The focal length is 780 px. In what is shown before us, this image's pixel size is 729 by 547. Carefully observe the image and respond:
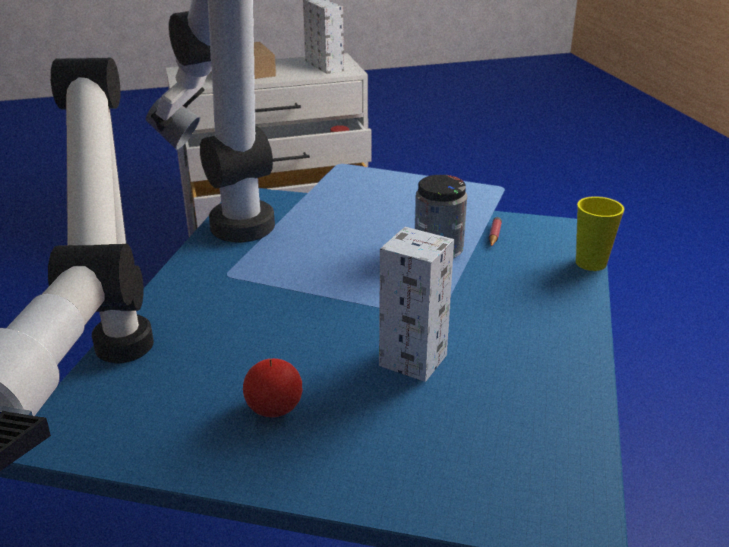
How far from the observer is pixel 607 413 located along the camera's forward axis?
0.995 metres

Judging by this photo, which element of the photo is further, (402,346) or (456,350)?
(456,350)

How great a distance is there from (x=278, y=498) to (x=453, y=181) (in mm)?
643

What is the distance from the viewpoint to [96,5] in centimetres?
420.9

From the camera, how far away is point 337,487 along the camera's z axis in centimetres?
88.9

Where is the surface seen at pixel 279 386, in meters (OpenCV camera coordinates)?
(-0.104, 0.139, 0.953)

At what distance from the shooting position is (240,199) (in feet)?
4.483

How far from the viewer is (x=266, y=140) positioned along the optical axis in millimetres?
1345

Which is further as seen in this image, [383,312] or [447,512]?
[383,312]

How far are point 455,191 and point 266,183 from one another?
4.932 feet

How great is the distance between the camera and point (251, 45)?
1.231 meters

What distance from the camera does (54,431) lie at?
0.971 metres

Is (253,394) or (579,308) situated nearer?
(253,394)

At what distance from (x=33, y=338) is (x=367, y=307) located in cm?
63.2

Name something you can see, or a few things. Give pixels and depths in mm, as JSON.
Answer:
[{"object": "box", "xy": [414, 301], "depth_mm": 995}, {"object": "jar", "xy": [442, 208], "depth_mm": 1271}]

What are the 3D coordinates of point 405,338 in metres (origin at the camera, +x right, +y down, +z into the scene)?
(0.055, 0.086, 1.031)

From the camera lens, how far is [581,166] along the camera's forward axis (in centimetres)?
350.1

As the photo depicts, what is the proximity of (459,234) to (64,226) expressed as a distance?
2.168 metres
